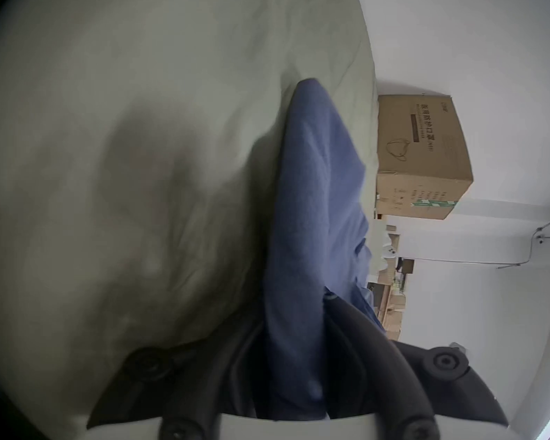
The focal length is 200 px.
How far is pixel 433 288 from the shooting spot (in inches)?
85.72

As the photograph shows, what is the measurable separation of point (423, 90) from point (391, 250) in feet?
3.21

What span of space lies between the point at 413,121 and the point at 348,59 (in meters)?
0.90

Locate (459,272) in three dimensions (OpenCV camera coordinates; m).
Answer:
(2.710, 0.875, 2.028)

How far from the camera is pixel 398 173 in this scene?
2.517 ft

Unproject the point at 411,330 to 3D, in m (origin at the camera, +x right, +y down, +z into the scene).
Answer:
(1.919, 1.677, 2.144)

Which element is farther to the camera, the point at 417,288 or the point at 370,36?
the point at 417,288

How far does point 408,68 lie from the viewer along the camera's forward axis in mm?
689

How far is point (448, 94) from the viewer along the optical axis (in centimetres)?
69.4

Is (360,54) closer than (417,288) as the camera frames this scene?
Yes

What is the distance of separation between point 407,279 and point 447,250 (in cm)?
79.5

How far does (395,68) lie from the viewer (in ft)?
2.37

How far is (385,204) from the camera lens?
106.6cm

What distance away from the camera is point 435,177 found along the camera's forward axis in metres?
0.67

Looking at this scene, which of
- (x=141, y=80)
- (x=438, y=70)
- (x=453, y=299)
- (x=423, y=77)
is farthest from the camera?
(x=453, y=299)

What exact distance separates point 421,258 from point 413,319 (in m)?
0.93

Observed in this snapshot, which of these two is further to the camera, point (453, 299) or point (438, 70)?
point (453, 299)

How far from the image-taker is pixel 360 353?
5.3cm

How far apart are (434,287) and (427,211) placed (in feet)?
6.99

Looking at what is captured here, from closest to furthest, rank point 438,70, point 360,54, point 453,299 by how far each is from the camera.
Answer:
1. point 360,54
2. point 438,70
3. point 453,299

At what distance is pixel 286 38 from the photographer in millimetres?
86

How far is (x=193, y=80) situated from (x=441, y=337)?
139.21 inches

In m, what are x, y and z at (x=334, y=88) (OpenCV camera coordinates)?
(0.061, -0.140, 0.173)
